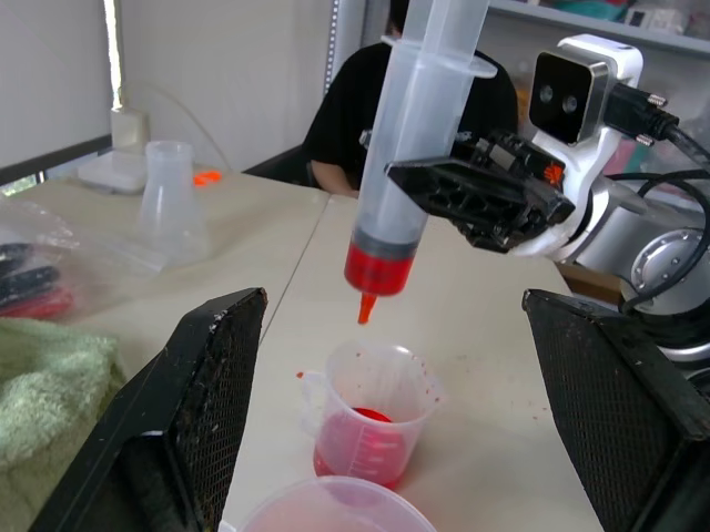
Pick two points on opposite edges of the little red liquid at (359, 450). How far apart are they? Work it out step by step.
Physical span ≈ 5.9 cm
Edge pixels: (318, 443), (405, 459)
Apparent span = √((405 − 318)² + (459 − 443)²) = 88 px
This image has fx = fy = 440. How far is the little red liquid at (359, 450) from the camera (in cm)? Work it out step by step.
Depth = focal length × physical span ÷ apparent span = 440 × 5.9 ÷ 88 = 29.5 cm
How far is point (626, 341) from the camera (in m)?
0.072
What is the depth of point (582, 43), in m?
0.218
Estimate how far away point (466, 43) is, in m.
0.192
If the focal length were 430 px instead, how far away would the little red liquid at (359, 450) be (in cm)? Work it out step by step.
Depth = focal length × physical span ÷ apparent span = 430 × 5.9 ÷ 88 = 28.8 cm
